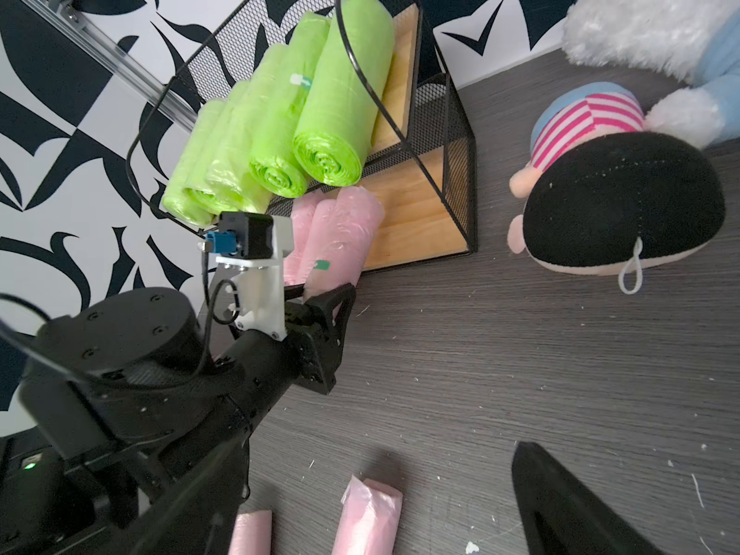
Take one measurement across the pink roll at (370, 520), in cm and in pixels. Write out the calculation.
Real size ≈ 4.8 cm
Edge pixels: (342, 515), (397, 526)
Size in pixels = √((397 − 342)² + (526 − 515)²) = 56 px
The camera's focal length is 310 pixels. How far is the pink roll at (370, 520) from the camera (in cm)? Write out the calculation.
Distance from the camera = focal length × real size / size in pixels = 310 × 4.8 / 56 = 26.6 cm
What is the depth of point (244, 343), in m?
0.24
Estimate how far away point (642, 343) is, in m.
0.23
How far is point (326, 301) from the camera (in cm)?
26.4
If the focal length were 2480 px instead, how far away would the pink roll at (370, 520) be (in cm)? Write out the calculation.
Distance from the camera = focal length × real size / size in pixels = 2480 × 4.8 / 56 = 212.6 cm
